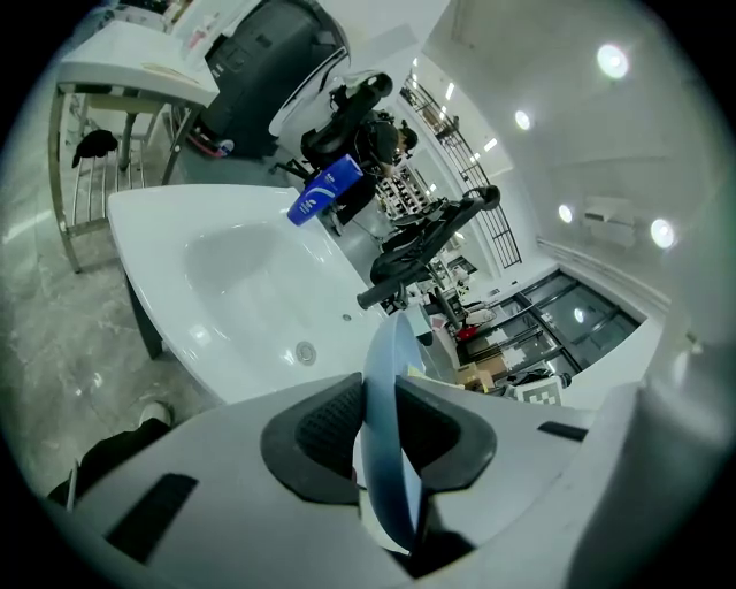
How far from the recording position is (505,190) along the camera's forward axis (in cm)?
426.3

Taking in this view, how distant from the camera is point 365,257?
207.5 centimetres

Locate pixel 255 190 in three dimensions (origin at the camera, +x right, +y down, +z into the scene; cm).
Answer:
(-23.2, -20.4, 28.0)

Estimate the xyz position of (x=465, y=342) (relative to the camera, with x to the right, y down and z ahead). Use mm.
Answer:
(2765, 1485, 4686)

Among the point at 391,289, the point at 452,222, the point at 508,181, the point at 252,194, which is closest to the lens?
the point at 252,194

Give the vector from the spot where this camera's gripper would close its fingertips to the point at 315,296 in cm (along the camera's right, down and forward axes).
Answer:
(-13.3, -4.5, 26.5)

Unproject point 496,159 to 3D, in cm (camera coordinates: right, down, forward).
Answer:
(391.0, -419.2, 395.0)

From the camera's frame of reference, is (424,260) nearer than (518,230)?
Yes

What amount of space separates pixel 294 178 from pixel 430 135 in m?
5.195

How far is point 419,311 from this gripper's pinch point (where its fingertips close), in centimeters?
31.0

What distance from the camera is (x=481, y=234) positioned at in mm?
5027

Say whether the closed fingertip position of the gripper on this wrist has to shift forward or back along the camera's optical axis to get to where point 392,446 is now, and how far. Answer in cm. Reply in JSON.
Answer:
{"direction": "back", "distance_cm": 3.6}

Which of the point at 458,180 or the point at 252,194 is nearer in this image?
the point at 252,194

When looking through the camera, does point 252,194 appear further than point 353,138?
No

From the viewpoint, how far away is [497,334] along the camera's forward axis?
4.228 metres

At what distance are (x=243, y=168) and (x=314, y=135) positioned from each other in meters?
0.569

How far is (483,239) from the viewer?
5088 millimetres

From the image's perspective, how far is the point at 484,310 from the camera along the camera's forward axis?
4.635m

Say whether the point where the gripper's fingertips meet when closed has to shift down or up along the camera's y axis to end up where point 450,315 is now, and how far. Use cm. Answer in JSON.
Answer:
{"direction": "down", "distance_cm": 6.2}

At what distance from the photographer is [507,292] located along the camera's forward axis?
4738 mm

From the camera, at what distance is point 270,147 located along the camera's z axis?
1008 mm

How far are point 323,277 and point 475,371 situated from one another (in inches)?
147.33

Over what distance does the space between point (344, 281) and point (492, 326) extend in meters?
5.535

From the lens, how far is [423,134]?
13.362ft

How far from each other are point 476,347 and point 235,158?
5.768m

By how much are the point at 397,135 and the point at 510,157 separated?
5630 mm

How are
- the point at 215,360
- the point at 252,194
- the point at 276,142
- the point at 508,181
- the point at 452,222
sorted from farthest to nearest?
the point at 508,181 → the point at 276,142 → the point at 452,222 → the point at 252,194 → the point at 215,360
